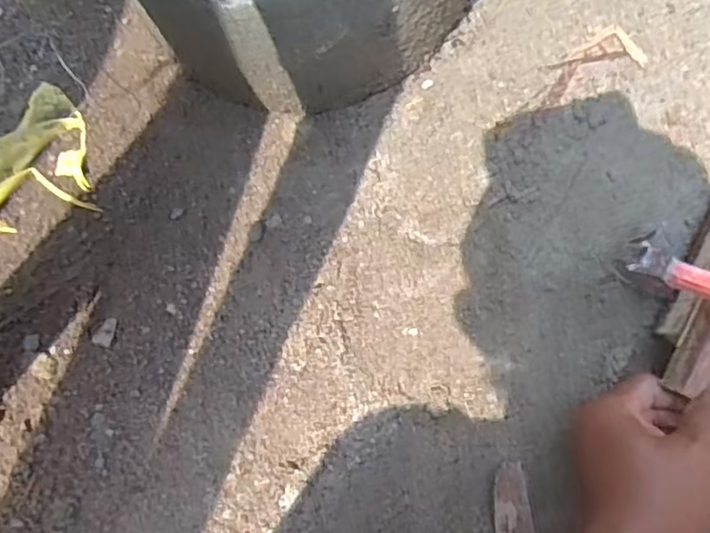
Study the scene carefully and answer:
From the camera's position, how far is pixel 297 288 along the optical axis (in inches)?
18.24

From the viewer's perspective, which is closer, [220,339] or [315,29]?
[315,29]

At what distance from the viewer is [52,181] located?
47.3 cm

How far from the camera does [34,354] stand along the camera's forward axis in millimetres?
450

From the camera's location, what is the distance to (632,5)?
0.48 metres

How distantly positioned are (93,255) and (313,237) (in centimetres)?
17.0

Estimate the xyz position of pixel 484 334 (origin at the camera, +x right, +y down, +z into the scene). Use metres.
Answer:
(0.095, 0.052, 0.459)

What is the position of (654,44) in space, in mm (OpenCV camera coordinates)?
(226, -167, 481)

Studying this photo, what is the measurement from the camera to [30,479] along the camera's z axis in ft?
1.43

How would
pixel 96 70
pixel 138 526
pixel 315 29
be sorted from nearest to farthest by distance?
pixel 315 29
pixel 138 526
pixel 96 70

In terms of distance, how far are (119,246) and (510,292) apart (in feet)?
0.98

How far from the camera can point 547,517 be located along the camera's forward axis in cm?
44.0

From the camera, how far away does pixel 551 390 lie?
0.45 metres

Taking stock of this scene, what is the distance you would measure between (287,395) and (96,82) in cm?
29.2

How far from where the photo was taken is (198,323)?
0.46 meters

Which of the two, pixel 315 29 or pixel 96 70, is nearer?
pixel 315 29

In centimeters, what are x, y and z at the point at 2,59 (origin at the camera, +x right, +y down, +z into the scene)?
(-28.9, -16.9, 49.7)

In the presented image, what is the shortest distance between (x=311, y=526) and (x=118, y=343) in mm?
198

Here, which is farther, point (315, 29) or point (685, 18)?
point (685, 18)

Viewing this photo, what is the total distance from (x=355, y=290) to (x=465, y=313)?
0.275 ft

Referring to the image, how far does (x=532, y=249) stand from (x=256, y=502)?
277 millimetres

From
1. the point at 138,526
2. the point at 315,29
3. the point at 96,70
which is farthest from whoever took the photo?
the point at 96,70

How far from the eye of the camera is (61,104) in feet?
1.60
